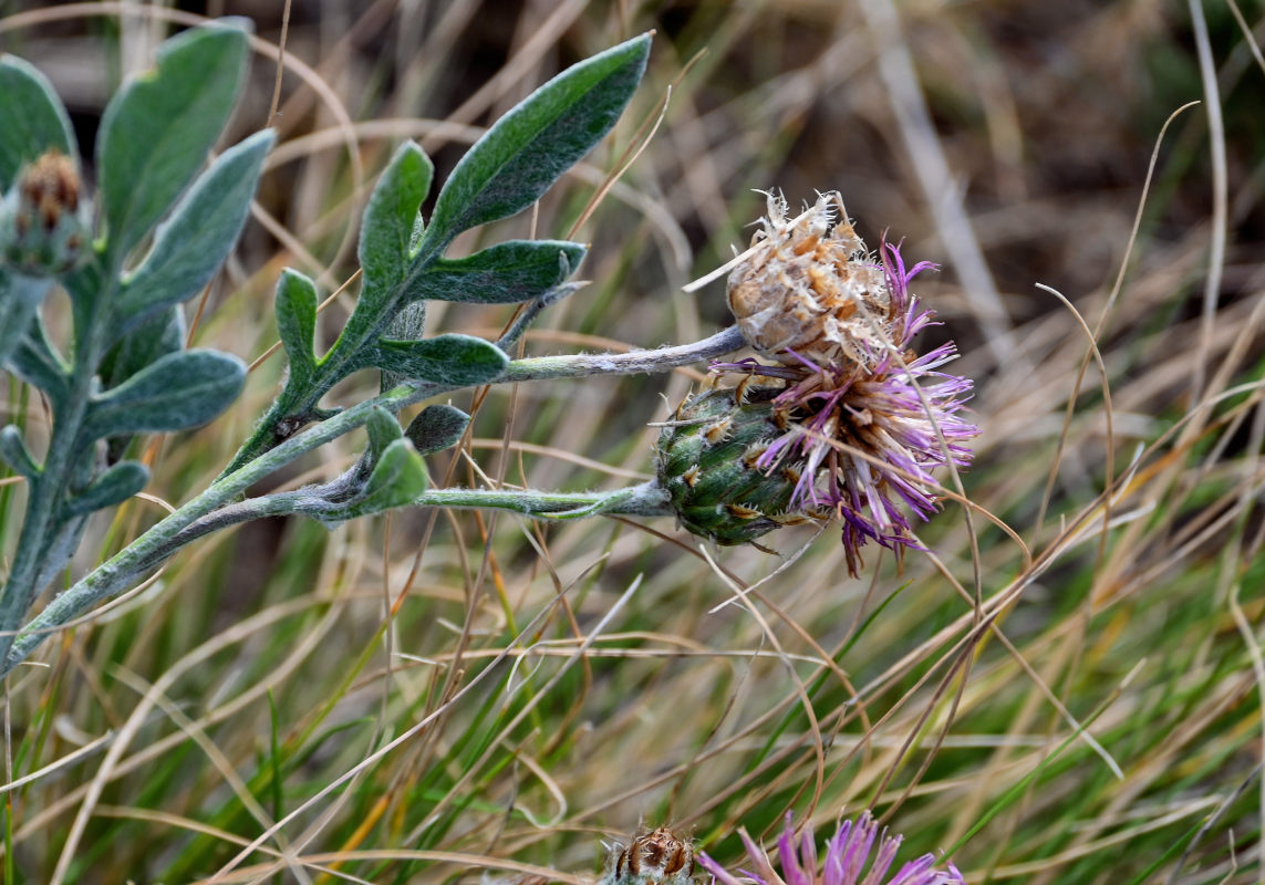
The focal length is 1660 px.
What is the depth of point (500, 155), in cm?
15.5
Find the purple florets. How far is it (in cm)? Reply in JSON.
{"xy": [869, 422], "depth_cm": 17.3}
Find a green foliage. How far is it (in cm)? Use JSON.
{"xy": [421, 248], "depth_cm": 15.7}
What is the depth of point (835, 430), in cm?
17.4
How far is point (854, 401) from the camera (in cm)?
17.5
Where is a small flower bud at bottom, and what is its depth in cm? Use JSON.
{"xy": [726, 467], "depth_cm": 17.4}
